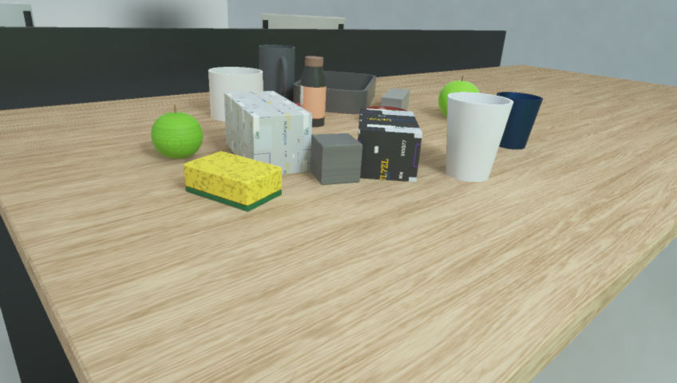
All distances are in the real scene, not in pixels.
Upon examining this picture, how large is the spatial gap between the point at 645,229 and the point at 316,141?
14.31 inches

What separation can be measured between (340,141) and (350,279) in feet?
0.72

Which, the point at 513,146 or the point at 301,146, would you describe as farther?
the point at 513,146

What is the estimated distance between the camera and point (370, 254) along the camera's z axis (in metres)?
0.40

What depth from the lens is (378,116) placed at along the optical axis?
0.61 metres

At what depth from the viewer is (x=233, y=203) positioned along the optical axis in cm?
46.6

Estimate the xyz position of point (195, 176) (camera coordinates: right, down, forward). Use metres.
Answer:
(-0.151, -0.016, 0.483)

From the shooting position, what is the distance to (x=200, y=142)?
59.2 centimetres

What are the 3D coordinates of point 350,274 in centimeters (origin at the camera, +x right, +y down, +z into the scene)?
(0.9, 6.6, 36.5)

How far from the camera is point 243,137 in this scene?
0.57 metres

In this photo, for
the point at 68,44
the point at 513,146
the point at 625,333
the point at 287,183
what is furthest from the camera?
the point at 625,333

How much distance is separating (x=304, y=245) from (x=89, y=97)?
771 millimetres

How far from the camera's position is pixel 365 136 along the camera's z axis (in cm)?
54.5

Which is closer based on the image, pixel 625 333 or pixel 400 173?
pixel 400 173

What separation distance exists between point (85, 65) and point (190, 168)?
0.61 meters

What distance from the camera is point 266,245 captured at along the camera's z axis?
401mm

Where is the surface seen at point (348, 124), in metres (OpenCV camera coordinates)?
(0.018, -0.118, 0.809)

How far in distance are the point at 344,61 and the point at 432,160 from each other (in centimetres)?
82.3

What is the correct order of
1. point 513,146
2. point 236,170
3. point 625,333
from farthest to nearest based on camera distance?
point 625,333 → point 513,146 → point 236,170

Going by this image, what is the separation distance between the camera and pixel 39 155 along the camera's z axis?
58.0cm

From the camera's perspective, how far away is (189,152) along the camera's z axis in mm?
581

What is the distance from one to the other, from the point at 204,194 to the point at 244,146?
0.11 metres
